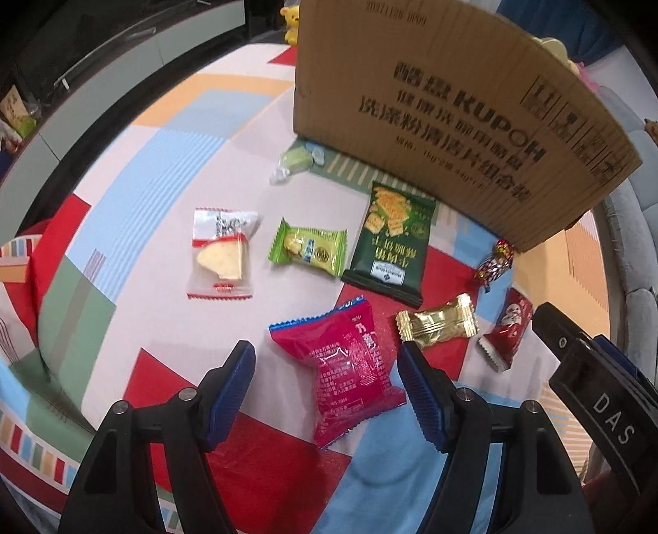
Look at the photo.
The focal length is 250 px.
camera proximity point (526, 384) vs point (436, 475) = point (436, 475)
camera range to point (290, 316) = 14.8 centimetres
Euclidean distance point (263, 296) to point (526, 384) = 21.5 centimetres
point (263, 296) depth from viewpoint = 15.1 centimetres
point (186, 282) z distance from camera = 14.9 centimetres
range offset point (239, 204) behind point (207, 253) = 2.4 centimetres
